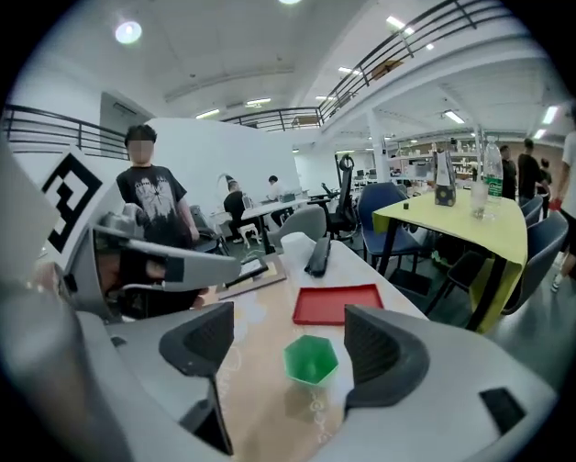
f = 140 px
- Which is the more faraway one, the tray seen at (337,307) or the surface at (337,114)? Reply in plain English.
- The surface at (337,114) is deeper.
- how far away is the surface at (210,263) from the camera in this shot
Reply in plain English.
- It's about 0.10m away.
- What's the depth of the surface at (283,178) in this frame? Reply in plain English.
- Around 3.02m.
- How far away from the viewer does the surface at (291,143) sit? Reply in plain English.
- It's roughly 3.00m from the lens.
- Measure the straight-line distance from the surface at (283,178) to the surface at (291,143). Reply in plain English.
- Close to 0.91m.
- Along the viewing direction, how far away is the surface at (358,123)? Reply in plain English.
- The depth is 3.10m.
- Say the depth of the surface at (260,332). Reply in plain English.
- It's 0.26m away.
